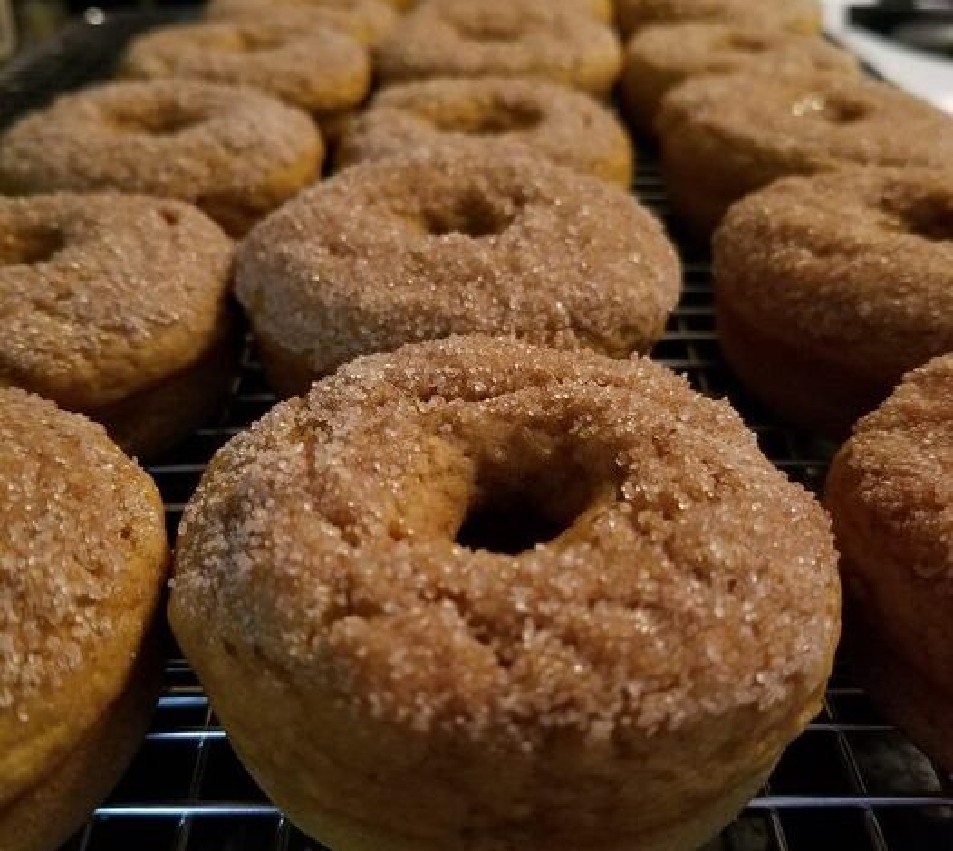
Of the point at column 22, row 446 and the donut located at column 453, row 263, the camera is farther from the donut located at column 453, row 263.
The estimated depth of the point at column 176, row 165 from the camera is three hundred three millimetres.
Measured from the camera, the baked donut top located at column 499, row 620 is one hundred ninety millimetres away.
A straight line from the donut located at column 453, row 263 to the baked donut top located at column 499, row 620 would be eighty-five millimetres long.
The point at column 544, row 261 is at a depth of two hundred sixty millimetres.
